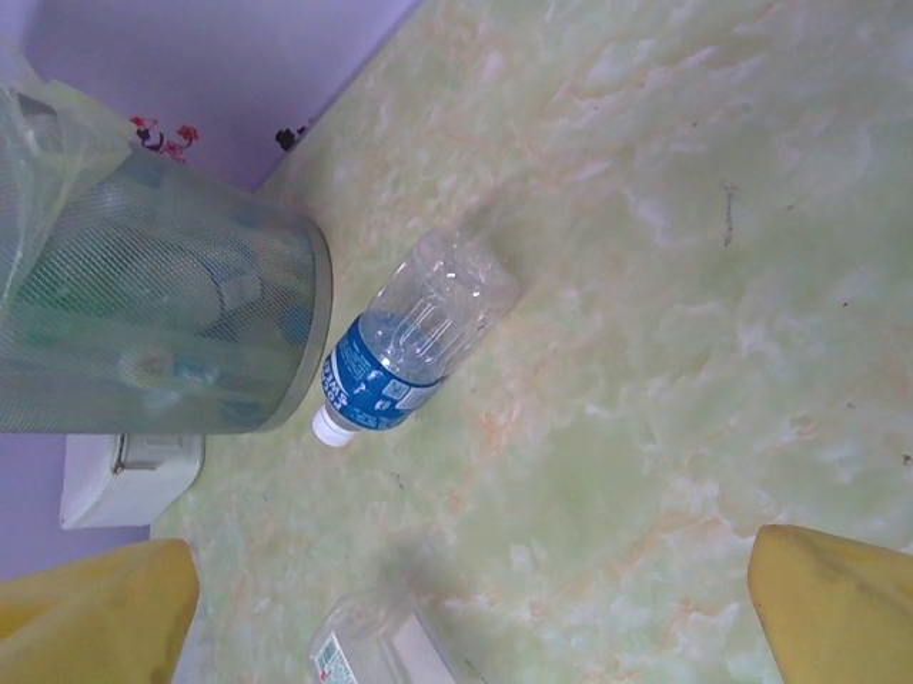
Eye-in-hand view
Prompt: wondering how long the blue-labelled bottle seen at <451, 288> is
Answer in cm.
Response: 16.5

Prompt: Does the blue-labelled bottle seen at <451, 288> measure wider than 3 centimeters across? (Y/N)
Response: Y.

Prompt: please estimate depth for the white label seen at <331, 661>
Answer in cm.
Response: 29.2

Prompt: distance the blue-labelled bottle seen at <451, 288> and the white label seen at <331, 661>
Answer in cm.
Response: 20.8

